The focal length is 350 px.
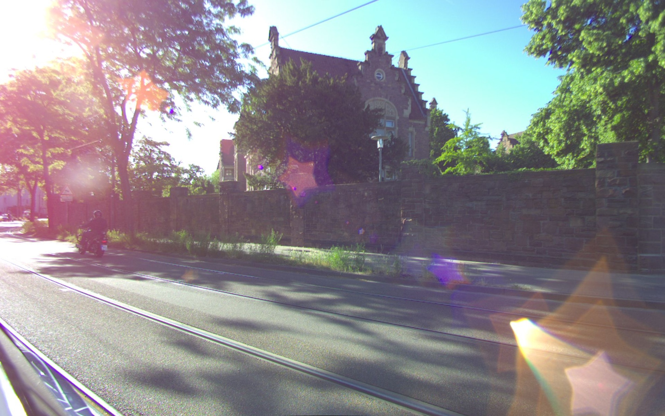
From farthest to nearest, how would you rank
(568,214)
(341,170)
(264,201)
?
1. (341,170)
2. (264,201)
3. (568,214)

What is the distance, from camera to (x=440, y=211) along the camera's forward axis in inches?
394

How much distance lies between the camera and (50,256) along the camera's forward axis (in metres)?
12.9

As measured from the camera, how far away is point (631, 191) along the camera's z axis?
288 inches

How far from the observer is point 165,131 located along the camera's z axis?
20303mm

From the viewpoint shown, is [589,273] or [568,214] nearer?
[589,273]

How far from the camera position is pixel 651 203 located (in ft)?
23.6

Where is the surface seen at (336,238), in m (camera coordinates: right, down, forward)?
(0.31, 1.10, 12.32)

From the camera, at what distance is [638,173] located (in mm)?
7246

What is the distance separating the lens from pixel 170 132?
20.4m

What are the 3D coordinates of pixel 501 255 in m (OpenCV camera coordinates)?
(4.48, 1.22, 8.89)

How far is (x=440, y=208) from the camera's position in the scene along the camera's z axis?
32.8 ft

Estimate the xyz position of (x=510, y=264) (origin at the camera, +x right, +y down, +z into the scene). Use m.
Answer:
(4.60, 1.41, 8.71)

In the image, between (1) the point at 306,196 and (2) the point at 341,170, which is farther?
(2) the point at 341,170

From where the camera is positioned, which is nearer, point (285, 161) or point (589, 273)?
point (589, 273)

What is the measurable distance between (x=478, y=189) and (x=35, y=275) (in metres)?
11.6

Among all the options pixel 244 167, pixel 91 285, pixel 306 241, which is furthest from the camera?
pixel 244 167

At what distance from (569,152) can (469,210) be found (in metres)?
8.46

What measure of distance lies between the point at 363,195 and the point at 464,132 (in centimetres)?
3693

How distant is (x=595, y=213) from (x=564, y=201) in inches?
24.6

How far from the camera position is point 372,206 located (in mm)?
11401

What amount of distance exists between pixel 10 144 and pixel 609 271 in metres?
44.7

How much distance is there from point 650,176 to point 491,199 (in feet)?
10.2
